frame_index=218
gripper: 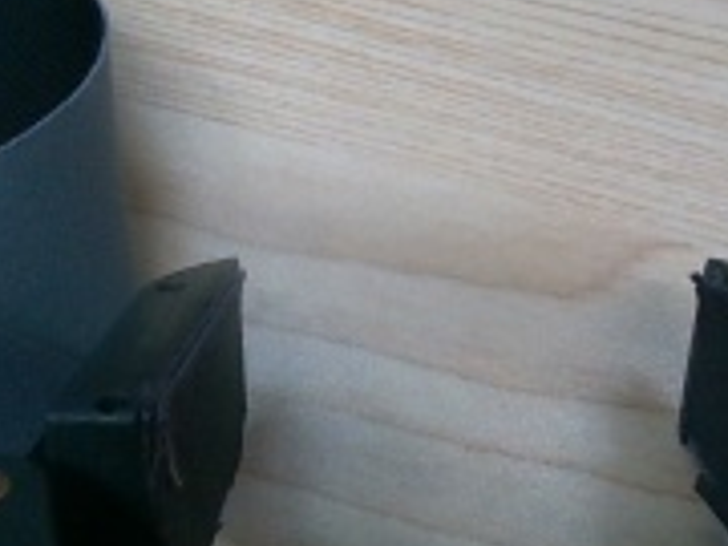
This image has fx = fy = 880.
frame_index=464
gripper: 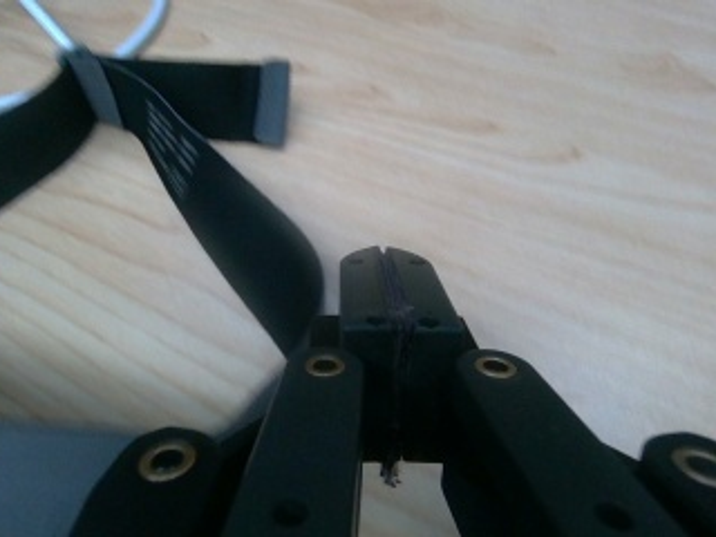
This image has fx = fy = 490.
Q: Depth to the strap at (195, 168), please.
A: about 6.2 inches
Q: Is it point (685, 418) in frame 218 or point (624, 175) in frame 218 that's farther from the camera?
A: point (624, 175) in frame 218
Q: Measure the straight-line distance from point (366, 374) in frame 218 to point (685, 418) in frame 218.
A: about 1.6 inches
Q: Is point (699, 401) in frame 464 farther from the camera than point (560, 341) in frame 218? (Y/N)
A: Y
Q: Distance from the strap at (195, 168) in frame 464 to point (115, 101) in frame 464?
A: about 2.0 inches
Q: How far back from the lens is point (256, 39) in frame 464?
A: about 8.6 inches
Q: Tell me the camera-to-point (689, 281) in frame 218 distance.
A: about 4.7 inches
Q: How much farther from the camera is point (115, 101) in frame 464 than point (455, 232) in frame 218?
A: 2.0 inches
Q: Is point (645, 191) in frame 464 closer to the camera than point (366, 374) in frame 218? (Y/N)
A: N
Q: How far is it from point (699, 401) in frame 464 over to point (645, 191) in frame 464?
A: about 3.0 inches
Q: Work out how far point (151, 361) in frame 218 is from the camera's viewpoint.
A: about 2.8 inches
